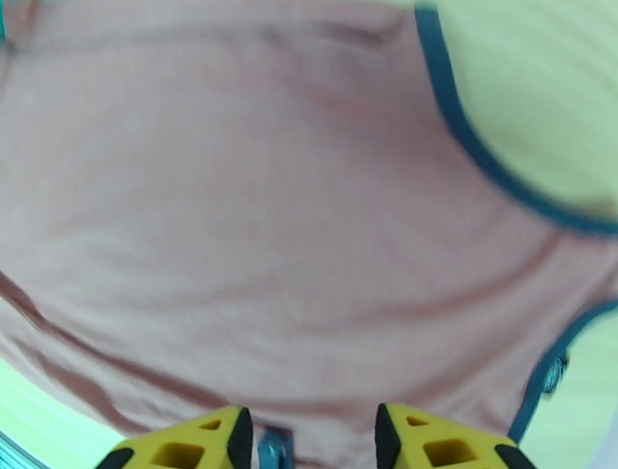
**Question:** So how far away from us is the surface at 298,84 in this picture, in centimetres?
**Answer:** Approximately 21.8 centimetres.

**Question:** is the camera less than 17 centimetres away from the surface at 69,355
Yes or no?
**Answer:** no

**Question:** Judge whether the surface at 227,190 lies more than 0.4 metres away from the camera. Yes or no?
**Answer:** no

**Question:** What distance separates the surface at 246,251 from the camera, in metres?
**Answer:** Roughly 0.226 metres.

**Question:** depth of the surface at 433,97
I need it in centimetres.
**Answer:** Around 21.7 centimetres.

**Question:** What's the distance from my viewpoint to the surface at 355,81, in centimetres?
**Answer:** It's about 21.7 centimetres away.

